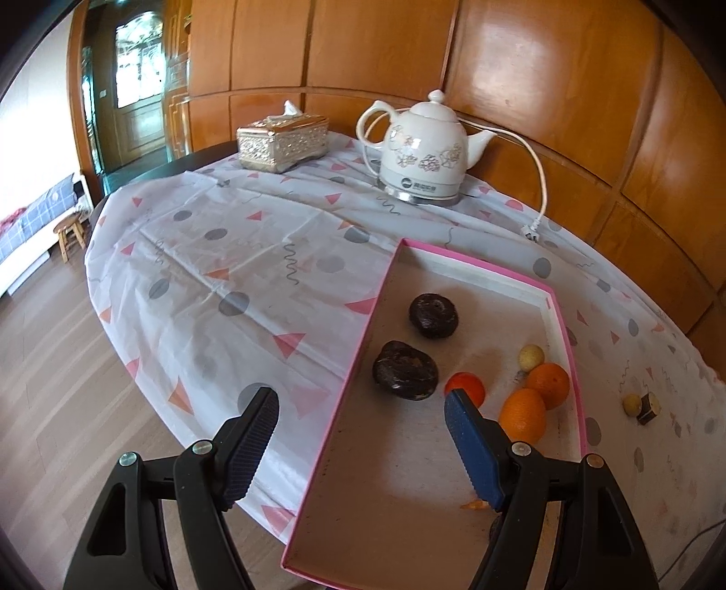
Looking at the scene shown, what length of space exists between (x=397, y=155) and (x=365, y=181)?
0.283 ft

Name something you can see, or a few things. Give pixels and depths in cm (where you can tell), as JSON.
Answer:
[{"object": "white kettle", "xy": [424, 152], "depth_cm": 35.4}, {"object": "small pale yellow fruit", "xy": [530, 355], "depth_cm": 20.4}, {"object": "tissue box", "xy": [283, 140], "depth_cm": 41.8}, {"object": "pink-rimmed tray", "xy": [362, 355]}]

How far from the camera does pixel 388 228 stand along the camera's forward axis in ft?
1.125

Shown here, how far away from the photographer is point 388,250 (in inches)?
12.21

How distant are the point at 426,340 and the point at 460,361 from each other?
0.111 ft

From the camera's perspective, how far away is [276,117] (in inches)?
16.54

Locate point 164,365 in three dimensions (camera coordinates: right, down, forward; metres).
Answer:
(-0.169, 0.042, 0.194)

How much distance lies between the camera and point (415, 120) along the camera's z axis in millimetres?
341

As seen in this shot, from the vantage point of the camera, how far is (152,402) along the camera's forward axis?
0.183 meters

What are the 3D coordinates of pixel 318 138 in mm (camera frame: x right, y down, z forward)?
(-87, -367, 487)

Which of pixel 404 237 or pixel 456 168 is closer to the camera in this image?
pixel 404 237

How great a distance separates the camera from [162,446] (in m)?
0.165

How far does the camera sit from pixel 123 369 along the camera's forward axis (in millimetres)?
195

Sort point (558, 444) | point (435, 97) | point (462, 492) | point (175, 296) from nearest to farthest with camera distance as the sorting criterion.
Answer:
1. point (462, 492)
2. point (558, 444)
3. point (175, 296)
4. point (435, 97)

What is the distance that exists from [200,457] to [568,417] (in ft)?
0.800

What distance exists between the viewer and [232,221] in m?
0.331

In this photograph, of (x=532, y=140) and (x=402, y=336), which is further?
(x=532, y=140)

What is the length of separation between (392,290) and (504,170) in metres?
0.389
